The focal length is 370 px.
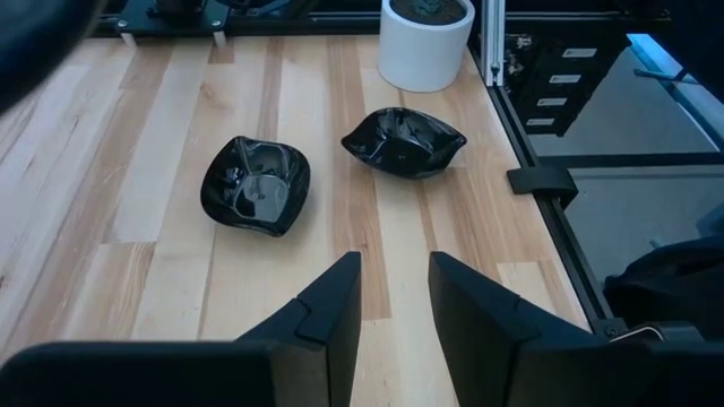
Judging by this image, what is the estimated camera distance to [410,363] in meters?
0.24

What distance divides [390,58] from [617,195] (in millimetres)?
1442

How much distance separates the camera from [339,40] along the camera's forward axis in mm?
466

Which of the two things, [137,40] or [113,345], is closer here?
[113,345]

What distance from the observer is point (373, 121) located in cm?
34.0

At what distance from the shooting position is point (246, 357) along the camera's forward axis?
0.115 feet

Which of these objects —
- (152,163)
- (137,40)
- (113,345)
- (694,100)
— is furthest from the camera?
(694,100)

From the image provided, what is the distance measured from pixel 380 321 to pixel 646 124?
2.03 m

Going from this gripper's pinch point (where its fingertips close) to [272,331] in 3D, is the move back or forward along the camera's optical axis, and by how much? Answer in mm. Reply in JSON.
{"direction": "back", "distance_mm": 48}

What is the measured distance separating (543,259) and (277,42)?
39.3cm

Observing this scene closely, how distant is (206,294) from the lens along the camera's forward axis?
265 mm

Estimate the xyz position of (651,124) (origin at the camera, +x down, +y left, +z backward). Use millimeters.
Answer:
(-393, -1362, -1723)

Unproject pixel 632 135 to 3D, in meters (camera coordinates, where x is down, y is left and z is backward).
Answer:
(-0.334, -1.237, -1.671)

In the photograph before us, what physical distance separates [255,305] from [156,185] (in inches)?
5.89

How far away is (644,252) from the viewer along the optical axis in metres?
1.29

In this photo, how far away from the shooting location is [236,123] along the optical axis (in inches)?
14.55

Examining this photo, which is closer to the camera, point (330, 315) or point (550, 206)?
point (330, 315)

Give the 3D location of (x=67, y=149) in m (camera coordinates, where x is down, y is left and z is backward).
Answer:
(-0.054, 0.280, -0.341)

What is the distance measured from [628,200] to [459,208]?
4.838 ft

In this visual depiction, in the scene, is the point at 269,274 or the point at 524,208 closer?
the point at 269,274

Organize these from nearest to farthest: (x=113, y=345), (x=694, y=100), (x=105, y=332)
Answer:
1. (x=113, y=345)
2. (x=105, y=332)
3. (x=694, y=100)

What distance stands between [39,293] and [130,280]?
0.202 ft

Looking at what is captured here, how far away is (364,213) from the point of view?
31.2 centimetres

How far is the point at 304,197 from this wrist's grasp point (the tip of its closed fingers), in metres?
0.19

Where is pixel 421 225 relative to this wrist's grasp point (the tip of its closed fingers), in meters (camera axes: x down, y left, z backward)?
(-0.004, -0.037, -0.197)

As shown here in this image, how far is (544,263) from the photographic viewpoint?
290 millimetres

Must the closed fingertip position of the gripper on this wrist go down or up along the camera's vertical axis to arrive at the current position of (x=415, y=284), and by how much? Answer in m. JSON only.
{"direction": "down", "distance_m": 0.039}
